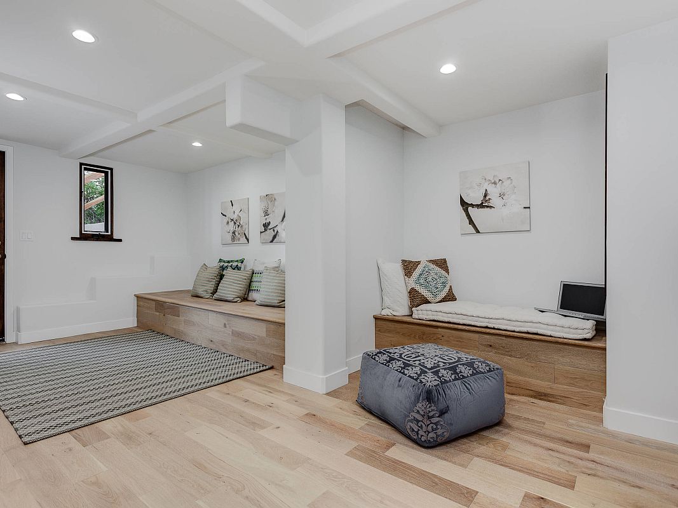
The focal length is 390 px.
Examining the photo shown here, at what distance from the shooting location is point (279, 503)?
5.20 feet

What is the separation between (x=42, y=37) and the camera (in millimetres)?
2341

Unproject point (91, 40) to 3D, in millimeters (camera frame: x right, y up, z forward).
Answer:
(-1494, 1285, 2358)

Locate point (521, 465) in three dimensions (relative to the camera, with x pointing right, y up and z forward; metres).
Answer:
(0.86, -1.00, 1.85)

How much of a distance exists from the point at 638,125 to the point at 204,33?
98.4 inches

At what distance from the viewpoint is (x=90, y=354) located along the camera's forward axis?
3.93 meters

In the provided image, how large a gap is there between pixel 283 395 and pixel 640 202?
2507 millimetres

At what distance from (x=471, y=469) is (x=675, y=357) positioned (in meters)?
1.26

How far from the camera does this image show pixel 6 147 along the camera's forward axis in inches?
174

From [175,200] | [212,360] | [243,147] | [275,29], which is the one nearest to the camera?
[275,29]

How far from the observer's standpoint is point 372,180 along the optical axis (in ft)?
11.6

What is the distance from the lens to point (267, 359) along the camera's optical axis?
348 cm

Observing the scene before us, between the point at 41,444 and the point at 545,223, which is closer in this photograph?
the point at 41,444

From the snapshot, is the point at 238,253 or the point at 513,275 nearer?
the point at 513,275

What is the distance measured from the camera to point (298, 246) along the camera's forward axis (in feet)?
9.90

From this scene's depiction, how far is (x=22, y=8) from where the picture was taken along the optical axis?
6.73ft

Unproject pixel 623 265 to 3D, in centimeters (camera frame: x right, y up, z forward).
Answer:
(159, -6, 217)

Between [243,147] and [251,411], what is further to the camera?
[243,147]

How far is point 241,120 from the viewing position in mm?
2596

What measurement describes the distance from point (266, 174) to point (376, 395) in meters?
3.38

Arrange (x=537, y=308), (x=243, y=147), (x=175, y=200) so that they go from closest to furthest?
1. (x=537, y=308)
2. (x=243, y=147)
3. (x=175, y=200)

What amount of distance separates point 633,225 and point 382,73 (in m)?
1.80

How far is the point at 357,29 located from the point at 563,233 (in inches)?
87.9
